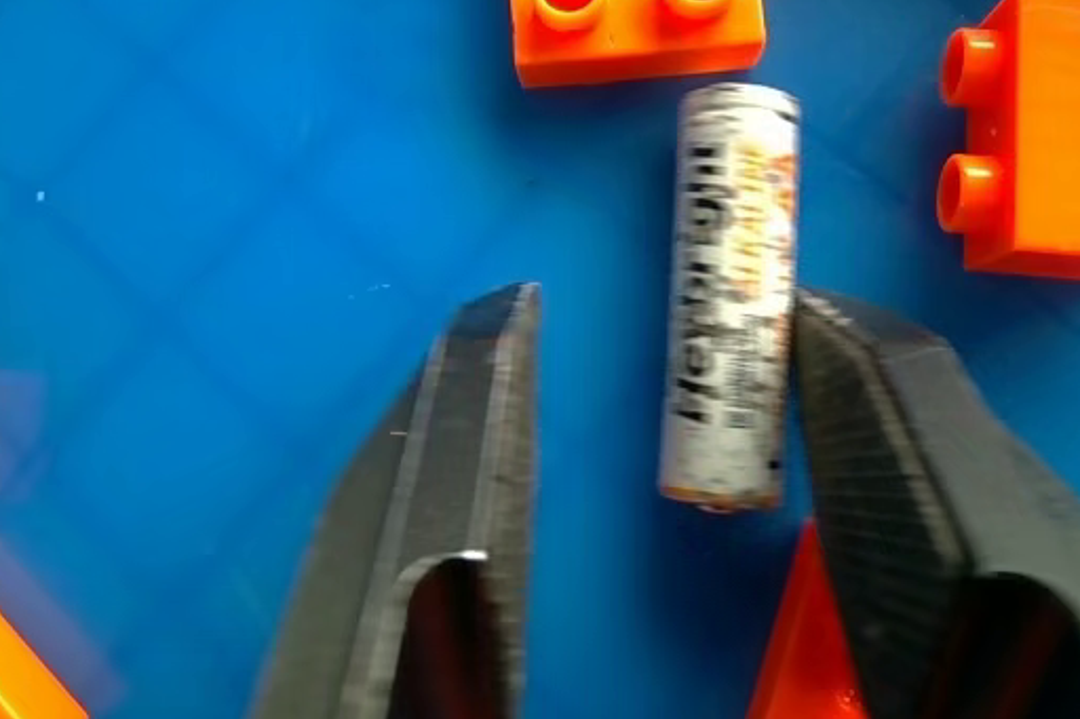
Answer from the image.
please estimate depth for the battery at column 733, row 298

9.4 cm

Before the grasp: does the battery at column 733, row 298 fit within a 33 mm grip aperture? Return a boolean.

true

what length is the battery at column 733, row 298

4.9 cm

